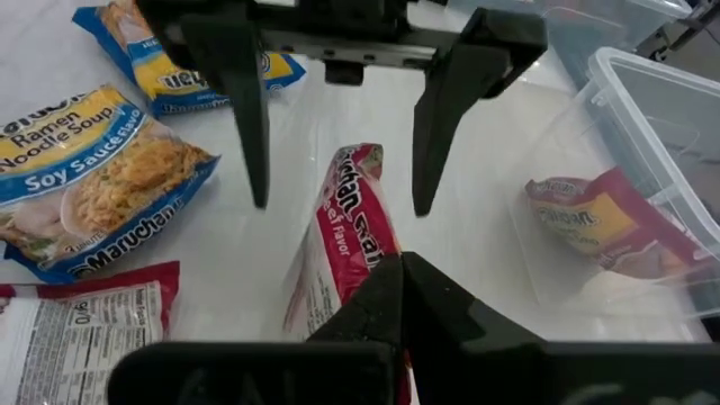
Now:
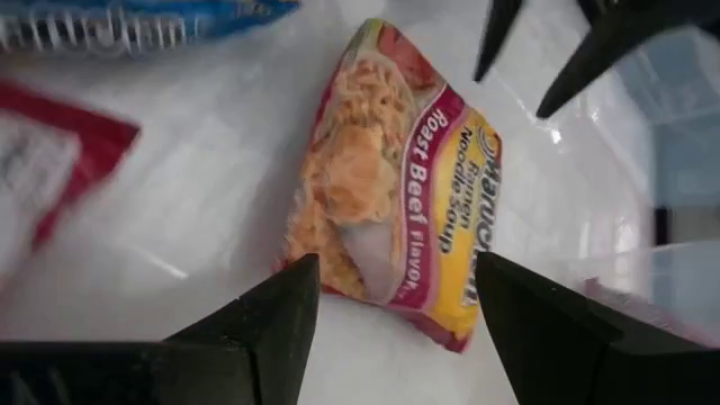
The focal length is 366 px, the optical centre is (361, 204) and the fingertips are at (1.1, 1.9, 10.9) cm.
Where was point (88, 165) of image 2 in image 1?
[167, 288]
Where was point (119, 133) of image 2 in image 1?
[171, 268]
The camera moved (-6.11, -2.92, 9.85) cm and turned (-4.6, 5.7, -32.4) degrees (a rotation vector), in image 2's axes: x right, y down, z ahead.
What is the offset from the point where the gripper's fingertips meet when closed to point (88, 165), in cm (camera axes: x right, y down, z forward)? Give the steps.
Match in image 1: (167, 288)
Lens distortion: small, but the shift is too small to rely on once the turn is undone
Depth by eye ≈ 9.5 cm
Right of the camera = (x - centre x) · depth / focal length = (88 - 361) · 9.5 / 366 = -7.1 cm
Down from the camera = (y - centre y) · depth / focal length = (165 - 204) · 9.5 / 366 = -1.0 cm
Offset = (right, down, depth) - fingertips = (-7.1, -1.0, 9.5) - (1.1, 1.9, 10.9) = (-8.2, -2.9, -1.4) cm
Would closing now pinch that exact spot? no
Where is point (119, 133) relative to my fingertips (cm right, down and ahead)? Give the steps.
Match in image 1: (171, 268)
Lens distortion: small
With the camera's turn undone = (171, 268) rotated by (4.6, -5.7, 32.4) degrees = (127, 114)
Shift in y = 114 - 133 = -19 px
Pixels from centre = 114 - 204 = -90 px
Depth = (focal length · move down - pixels from centre · move ahead) / shift = (366 · (-2.92) - (-90) · 9.85) / (-19) = (-1068.72 - (-886.5)) / (-19) = -182.22 / (-19) = 9.6 cm
Right of the camera = (x - centre x) · depth / focal length = (119 - 361) · 9.6 / 366 = -6.3 cm
Down from the camera = (y - centre y) · depth / focal length = (133 - 204) · 9.6 / 366 = -1.9 cm
Offset = (right, down, depth) - fingertips = (-6.3, -1.9, 9.6) - (1.1, 1.9, 10.9) = (-7.4, -3.8, -1.3) cm
Would closing now pinch that exact spot? no
